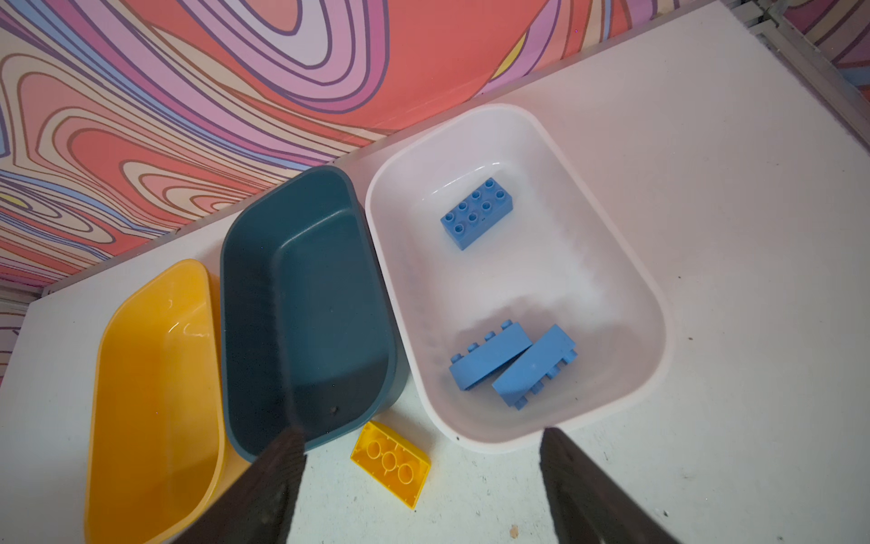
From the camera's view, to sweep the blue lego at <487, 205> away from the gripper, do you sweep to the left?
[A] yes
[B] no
B
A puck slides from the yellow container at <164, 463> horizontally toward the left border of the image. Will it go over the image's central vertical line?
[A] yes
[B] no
B
